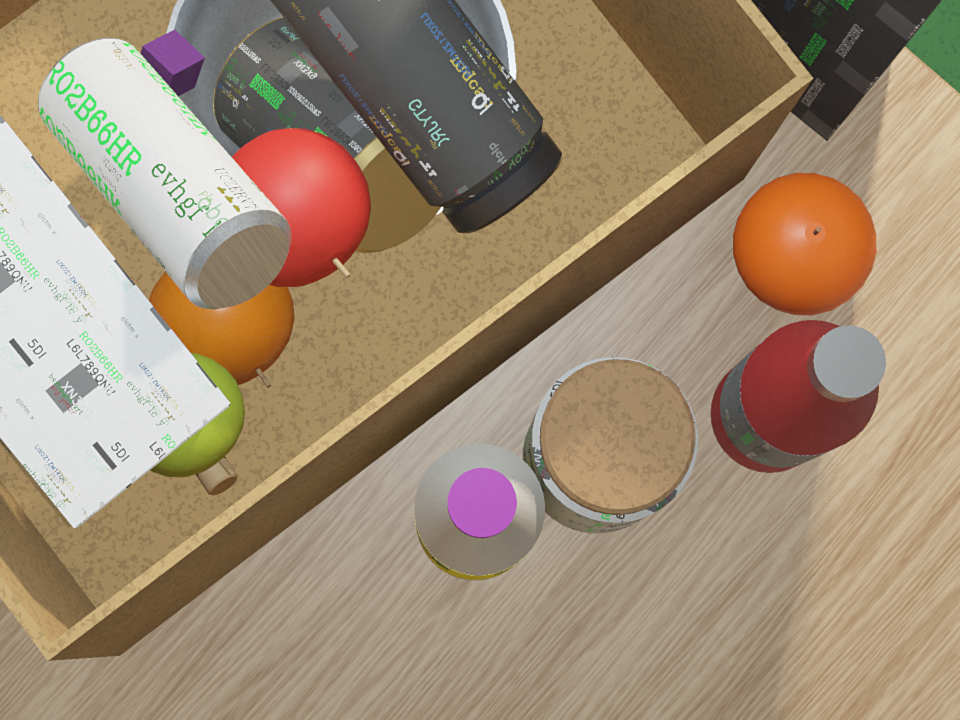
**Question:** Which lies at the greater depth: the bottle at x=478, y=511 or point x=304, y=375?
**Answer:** point x=304, y=375

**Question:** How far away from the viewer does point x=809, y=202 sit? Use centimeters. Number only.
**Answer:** 113.3

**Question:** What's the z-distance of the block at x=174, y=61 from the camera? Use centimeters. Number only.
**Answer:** 111.5

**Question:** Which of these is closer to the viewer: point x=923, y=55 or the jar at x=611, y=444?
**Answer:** jar at x=611, y=444

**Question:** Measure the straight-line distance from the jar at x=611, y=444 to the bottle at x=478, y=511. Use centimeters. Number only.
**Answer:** 7.5

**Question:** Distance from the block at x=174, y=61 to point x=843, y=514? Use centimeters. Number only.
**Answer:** 40.4

